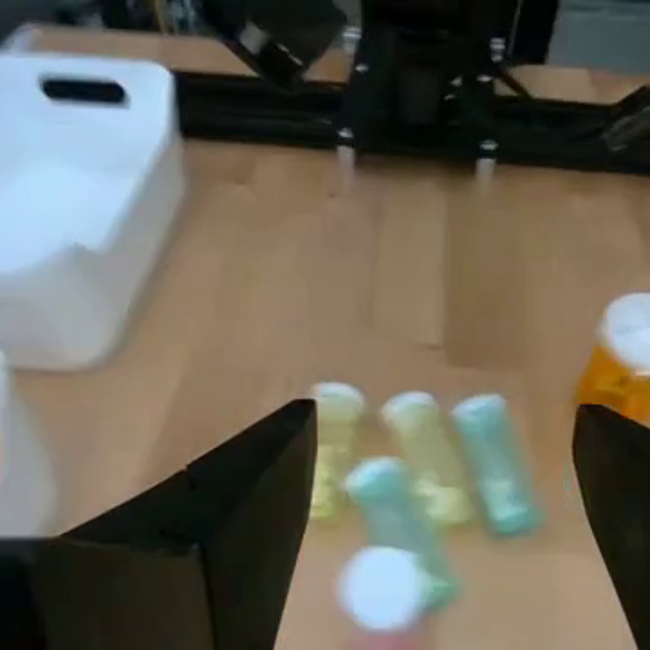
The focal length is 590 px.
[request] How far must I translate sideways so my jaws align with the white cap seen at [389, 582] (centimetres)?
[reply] left 1.2 cm
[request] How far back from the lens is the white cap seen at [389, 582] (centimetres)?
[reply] 19.2 cm
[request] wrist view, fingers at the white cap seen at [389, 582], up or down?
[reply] down
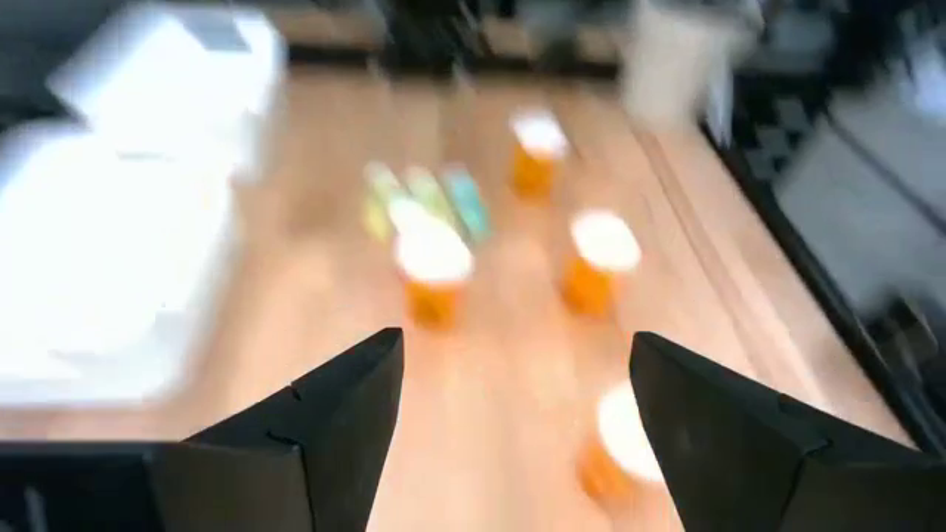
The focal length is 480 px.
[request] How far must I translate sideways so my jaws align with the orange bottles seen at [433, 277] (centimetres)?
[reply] left 4.0 cm
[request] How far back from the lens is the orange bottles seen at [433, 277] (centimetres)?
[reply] 32.6 cm
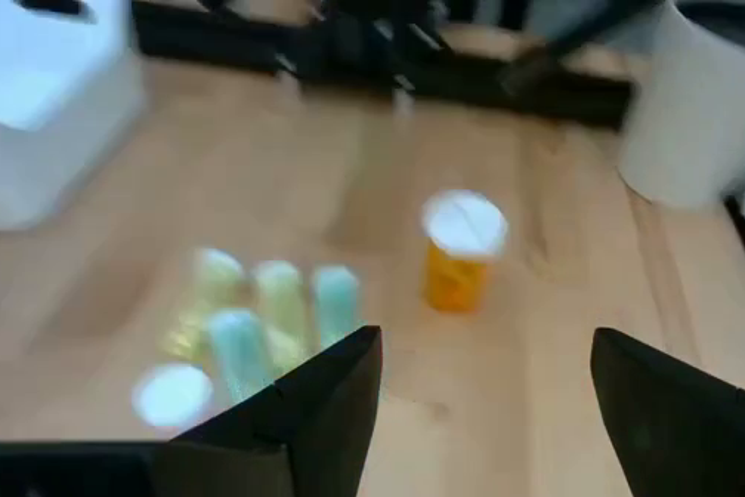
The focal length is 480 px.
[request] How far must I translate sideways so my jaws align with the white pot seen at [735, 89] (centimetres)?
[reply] right 18.4 cm
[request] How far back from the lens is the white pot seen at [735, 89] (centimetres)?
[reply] 31.7 cm
